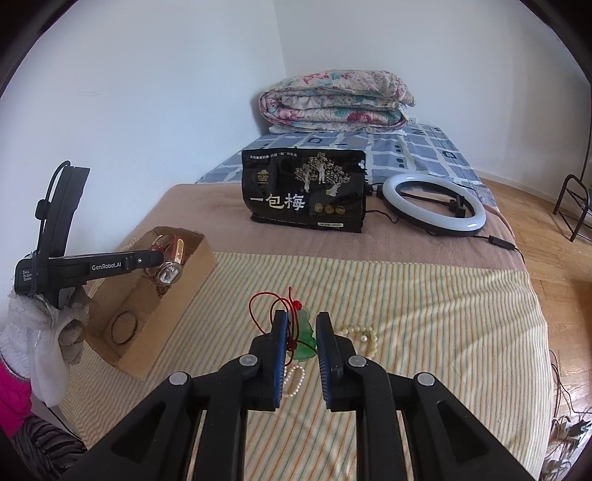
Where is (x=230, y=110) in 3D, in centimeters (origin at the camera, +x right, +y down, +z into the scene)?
(-30.8, -66.4, 84.3)

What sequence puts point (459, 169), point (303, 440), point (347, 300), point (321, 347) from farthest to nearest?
1. point (459, 169)
2. point (347, 300)
3. point (303, 440)
4. point (321, 347)

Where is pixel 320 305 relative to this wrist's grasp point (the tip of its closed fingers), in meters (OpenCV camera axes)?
(0.030, 0.029, 0.178)

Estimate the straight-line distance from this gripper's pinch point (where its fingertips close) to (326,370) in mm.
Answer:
53

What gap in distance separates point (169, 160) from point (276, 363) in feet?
2.599

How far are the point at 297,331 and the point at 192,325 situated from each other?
246 mm

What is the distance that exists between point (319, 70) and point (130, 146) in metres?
1.269

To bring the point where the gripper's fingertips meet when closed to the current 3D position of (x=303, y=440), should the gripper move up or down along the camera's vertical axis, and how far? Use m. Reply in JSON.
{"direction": "down", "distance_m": 0.158}

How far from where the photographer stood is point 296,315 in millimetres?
132

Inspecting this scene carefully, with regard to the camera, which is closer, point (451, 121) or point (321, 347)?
point (321, 347)

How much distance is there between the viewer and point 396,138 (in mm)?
862

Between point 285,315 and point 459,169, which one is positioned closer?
point 285,315

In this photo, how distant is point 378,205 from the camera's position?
465mm

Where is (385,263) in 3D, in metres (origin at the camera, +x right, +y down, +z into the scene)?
(0.138, 0.011, 0.341)

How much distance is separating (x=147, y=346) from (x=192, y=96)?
0.842 m

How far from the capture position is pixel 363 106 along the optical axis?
855 millimetres

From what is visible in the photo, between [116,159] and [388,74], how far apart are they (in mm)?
1089

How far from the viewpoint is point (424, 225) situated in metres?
0.370

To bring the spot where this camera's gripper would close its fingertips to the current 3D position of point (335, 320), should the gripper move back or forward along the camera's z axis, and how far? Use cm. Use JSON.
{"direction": "forward", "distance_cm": 15.7}

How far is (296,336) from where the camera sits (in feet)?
0.409

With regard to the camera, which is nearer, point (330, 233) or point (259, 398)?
point (259, 398)

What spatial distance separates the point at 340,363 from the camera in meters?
0.077

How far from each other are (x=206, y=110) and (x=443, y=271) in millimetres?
943

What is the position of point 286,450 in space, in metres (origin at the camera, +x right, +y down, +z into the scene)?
(-0.012, 0.206, 0.176)

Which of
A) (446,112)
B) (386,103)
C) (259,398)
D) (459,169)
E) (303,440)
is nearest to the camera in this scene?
(259,398)

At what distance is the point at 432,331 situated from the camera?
248 millimetres

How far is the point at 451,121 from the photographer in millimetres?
1039
